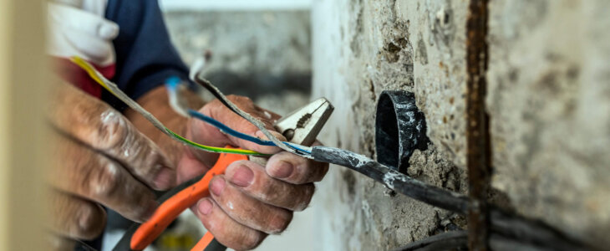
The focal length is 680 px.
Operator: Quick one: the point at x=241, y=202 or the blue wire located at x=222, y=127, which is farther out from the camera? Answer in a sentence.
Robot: Of the blue wire located at x=222, y=127 and the point at x=241, y=202, the more remote from the camera is the point at x=241, y=202.
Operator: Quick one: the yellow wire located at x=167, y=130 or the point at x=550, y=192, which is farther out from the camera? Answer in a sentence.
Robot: Of the point at x=550, y=192 and the yellow wire located at x=167, y=130, the more remote from the camera is the yellow wire located at x=167, y=130.
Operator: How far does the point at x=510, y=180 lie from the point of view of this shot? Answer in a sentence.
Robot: In camera coordinates, the point at x=510, y=180 has a depth of 0.393 m.
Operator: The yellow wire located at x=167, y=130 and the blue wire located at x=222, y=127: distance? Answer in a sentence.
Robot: Measured in 3D, the distance from the yellow wire located at x=167, y=130 to the blue wire located at x=222, y=127 is 0.041 m.
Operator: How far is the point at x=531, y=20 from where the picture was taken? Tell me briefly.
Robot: The point at x=531, y=20 sits 0.359 m from the camera.
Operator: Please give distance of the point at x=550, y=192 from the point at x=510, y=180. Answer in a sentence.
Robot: A string stretched from the point at x=550, y=192 to the point at x=510, y=180 would measure 0.032 m.
